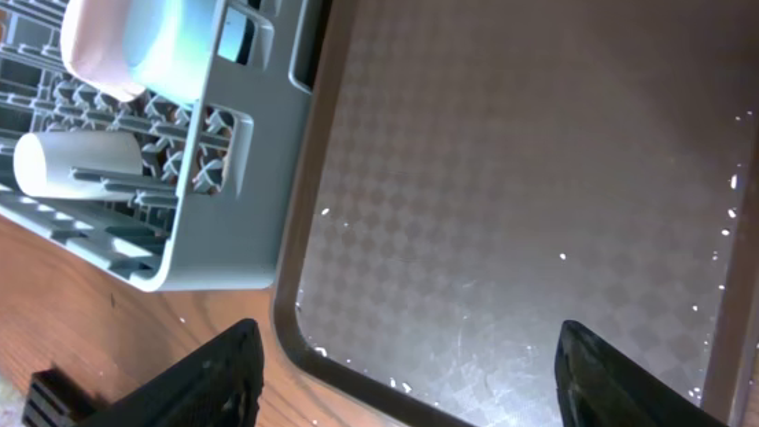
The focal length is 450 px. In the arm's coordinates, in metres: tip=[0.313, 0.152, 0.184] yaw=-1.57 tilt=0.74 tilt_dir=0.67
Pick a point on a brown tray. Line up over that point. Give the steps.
Brown tray: at (552, 142)
Going straight down, the gripper lands at: (564, 294)
Gap right in the image ≈ -0.004 m
Gap up in the image ≈ 0.091 m
Image right, in the arm's axes = (cos(yaw), sin(yaw)) = (cos(-1.57), sin(-1.57)) = (0.001, -1.000)
Image up, in the arm's axes = (-sin(yaw), cos(yaw)) = (1.000, 0.001)
Move = gap right · image right + gap up · image up = -0.004 · (0.001, -1.000) + 0.091 · (1.000, 0.001) = (0.091, 0.004) m
New position = tip + move = (0.313, 0.152) + (0.091, 0.004) = (0.404, 0.156) m
Length of the move = √(0.091² + 0.004²) = 0.091 m
Lined up before the move (within 0.02 m)? 0.091 ≥ 0.02, so no
